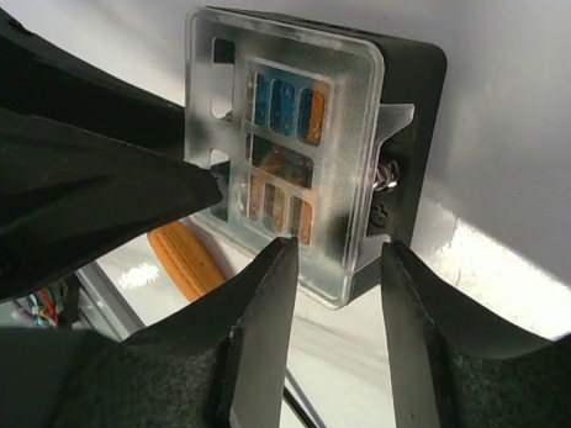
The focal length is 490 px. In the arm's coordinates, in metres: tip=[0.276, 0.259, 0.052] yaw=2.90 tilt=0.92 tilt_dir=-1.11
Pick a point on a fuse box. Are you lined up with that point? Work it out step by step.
Fuse box: pixel (307, 101)
Going straight down, the gripper lands at: (339, 245)
Offset right in the picture ≈ -0.012 m
Offset up in the picture ≈ 0.044 m
Picture right, in the arm's axes = (cos(yaw), sin(yaw)) = (cos(2.90), sin(2.90)) = (-0.971, 0.239)
Picture up, in the arm's axes = (-sin(yaw), cos(yaw)) = (-0.239, -0.971)
Move = offset right × picture right + offset up × picture up = -0.012 × (-0.971, 0.239) + 0.044 × (-0.239, -0.971) = (0.001, -0.046) m
Goal = tip + move = (0.276, 0.259) + (0.001, -0.046) = (0.277, 0.213) m
Distance to move = √(0.001² + (-0.046)²) = 0.046 m
Lined up (within 0.02 m)? 0.046 ≥ 0.02, so no
